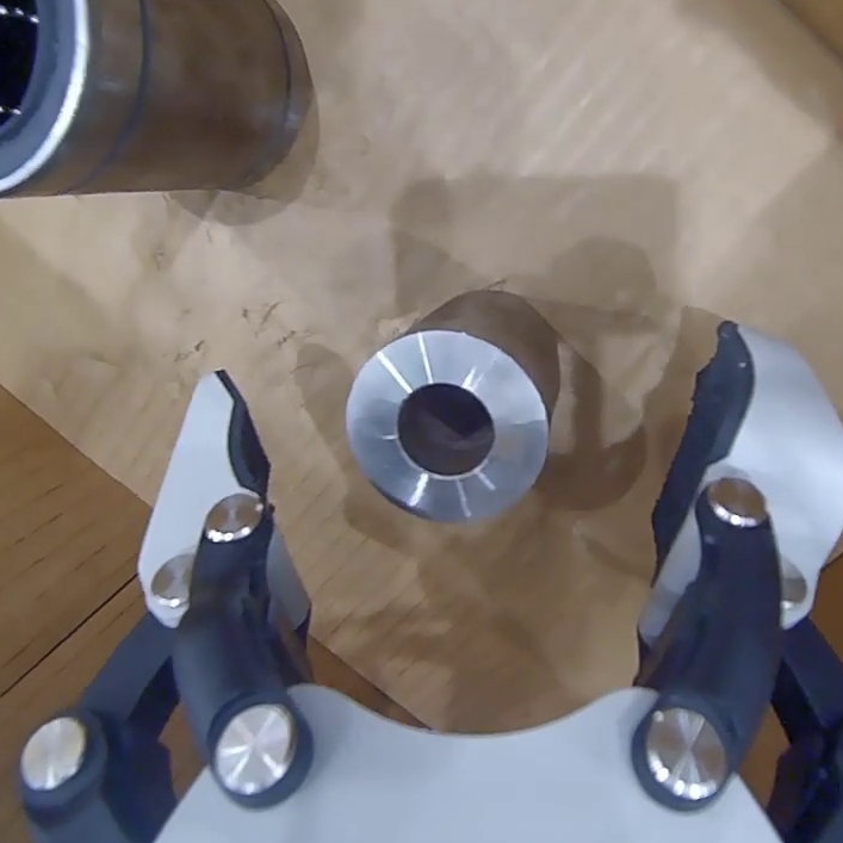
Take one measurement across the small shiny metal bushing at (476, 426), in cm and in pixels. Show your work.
True size ≈ 3.5 cm
Endpoints: (408, 331), (525, 494)
Size in pixels = √((525 − 408)² + (494 − 331)²) = 201 px
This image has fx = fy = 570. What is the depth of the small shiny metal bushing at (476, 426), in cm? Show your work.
Distance = focal length × true size / size in pixels = 570 × 3.5 / 201 = 9.9 cm
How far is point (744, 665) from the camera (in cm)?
6.6
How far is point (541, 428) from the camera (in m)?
0.099
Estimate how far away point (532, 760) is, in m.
0.057
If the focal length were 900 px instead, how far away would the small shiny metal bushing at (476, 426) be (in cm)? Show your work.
Distance = focal length × true size / size in pixels = 900 × 3.5 / 201 = 15.7 cm
